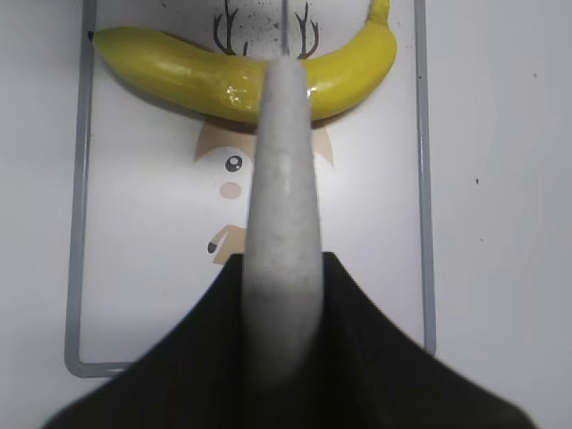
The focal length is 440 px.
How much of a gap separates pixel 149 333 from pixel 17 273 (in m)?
0.087

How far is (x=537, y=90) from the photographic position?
1.013 feet

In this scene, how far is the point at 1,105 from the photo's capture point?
272mm

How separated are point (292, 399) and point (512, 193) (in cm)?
26.3

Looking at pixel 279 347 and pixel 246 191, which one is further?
pixel 246 191

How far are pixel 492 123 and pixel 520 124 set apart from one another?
0.066 feet

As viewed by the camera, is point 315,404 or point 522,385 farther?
point 522,385

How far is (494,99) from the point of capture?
30.5cm

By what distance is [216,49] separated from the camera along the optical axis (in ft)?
0.939

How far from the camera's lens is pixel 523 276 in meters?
0.297

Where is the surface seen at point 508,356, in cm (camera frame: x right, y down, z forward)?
(14.5, 10.4, 29.1)

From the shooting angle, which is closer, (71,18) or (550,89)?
(71,18)

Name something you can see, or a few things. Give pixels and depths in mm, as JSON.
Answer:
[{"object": "board", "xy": [126, 269], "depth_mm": 267}]

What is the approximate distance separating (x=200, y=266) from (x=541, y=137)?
0.247 metres

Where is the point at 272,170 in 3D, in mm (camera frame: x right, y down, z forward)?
(-4, -7, 103)

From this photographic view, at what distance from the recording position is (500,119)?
0.304m

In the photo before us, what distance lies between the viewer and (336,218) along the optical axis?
0.284 meters

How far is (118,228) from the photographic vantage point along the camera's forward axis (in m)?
0.269
